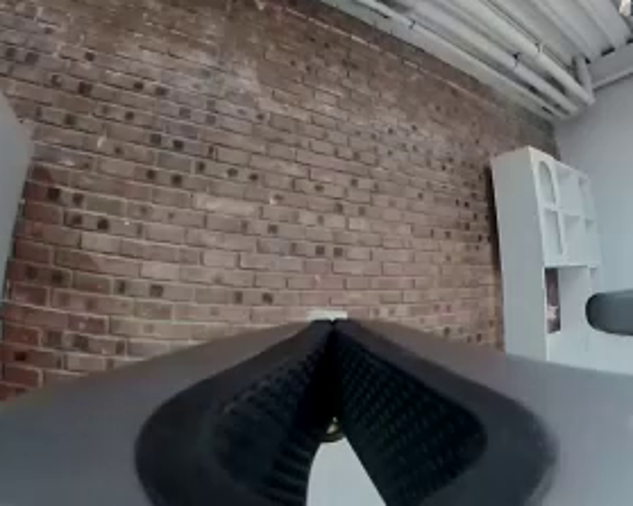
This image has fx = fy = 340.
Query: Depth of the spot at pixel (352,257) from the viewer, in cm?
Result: 139.4 cm
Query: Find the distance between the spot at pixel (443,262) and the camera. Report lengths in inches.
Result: 65.8 in
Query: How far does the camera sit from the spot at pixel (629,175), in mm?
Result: 2180 mm
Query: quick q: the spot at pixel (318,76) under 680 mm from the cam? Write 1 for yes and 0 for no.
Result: 0
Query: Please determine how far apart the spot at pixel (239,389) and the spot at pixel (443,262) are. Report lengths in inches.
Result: 67.6 in
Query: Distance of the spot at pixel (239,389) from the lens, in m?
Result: 0.081 m
